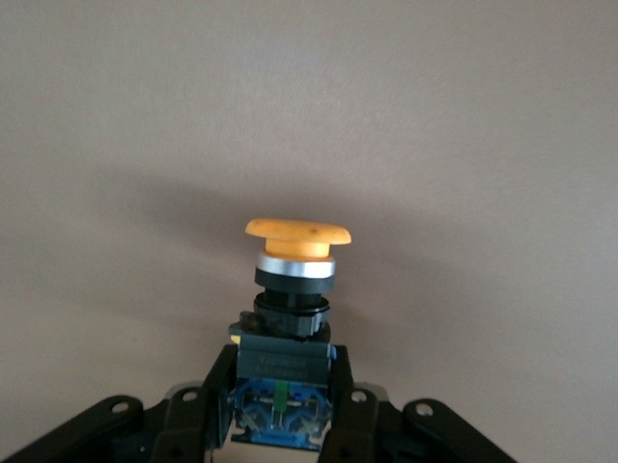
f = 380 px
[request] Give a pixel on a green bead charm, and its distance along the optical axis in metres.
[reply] not found
[request] Where in the image can you see the button?
[reply] (292, 261)
[request] Please tell me whether the spot at pixel (534, 368) or the spot at pixel (78, 68) is farther from the camera.
[reply] spot at pixel (534, 368)
[request] i need the depth for the spot at pixel (108, 404)
(in metres) Just the number.
[reply] 0.111
